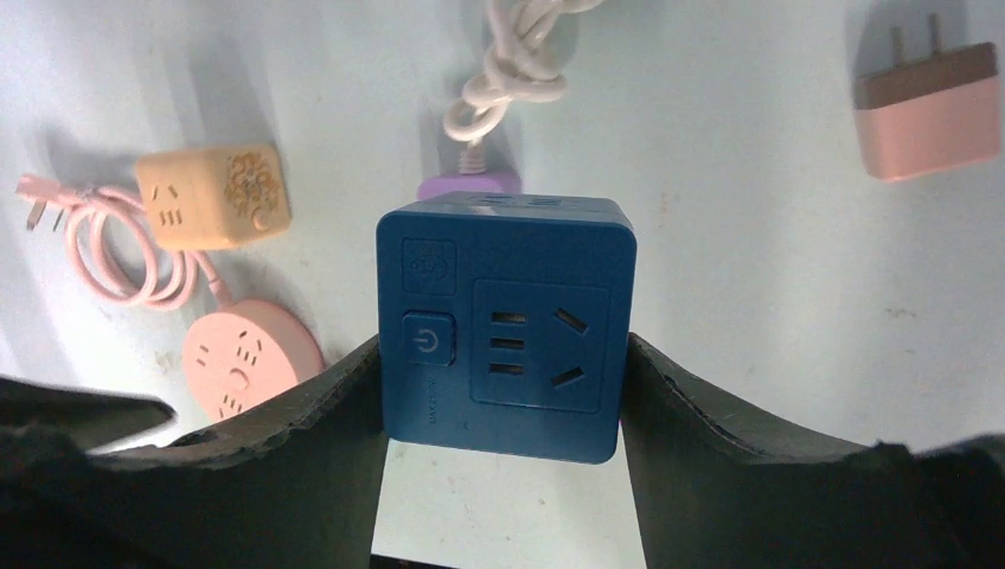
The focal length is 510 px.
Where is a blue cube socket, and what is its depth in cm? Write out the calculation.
Location: (507, 267)
Edge pixels: (380, 309), (627, 334)
Size in pixels = √((627 - 380)² + (334 - 309)²) = 248 px
Actual size ≈ 5.6 cm
Distance = focal length · actual size / size in pixels = 510 · 5.6 / 248 = 11.5 cm
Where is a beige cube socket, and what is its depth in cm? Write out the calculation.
Location: (211, 189)
Edge pixels: (207, 148), (219, 248)
Size in pixels = √((219 - 207)² + (248 - 148)²) = 101 px
Actual size ≈ 5.5 cm
Distance = focal length · actual size / size in pixels = 510 · 5.5 / 101 = 27.8 cm
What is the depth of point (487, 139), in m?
0.282
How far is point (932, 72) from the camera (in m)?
0.199
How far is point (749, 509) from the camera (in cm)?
6.4
